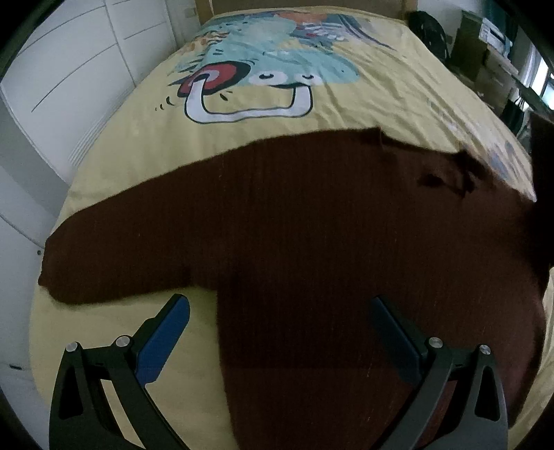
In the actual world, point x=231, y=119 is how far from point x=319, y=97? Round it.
Around 16cm
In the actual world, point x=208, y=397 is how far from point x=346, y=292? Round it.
Around 17cm
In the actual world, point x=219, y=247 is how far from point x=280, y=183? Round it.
Around 9cm
